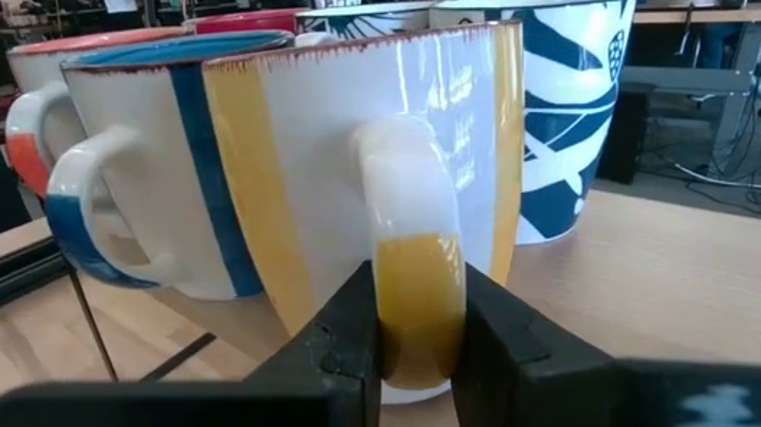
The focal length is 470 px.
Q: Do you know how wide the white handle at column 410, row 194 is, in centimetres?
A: 1.5 cm.
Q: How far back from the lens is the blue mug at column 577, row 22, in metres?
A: 0.171 m.
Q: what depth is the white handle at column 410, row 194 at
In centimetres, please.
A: 7.7 cm.
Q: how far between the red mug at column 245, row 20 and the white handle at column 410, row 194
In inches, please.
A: 11.0 in.
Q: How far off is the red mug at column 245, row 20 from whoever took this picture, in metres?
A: 0.314 m.
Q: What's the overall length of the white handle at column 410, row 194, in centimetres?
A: 5.3 cm.
